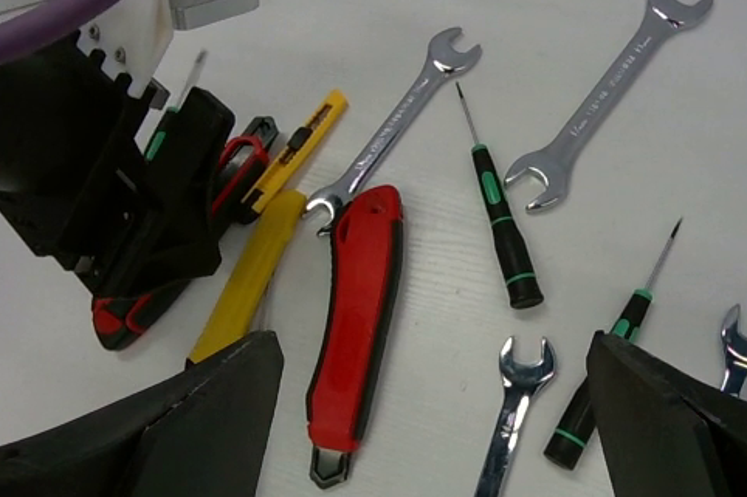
[request] Measuring distance in pixels from the image's bottom edge, which of the red knife seen at <360, 318> or the small wrench seen at <490, 486> is closer?
[reply] the small wrench
[request] Would panning the wrist camera slightly right bring the small wrench seen at <490, 486> nearer the image centre?
[reply] yes
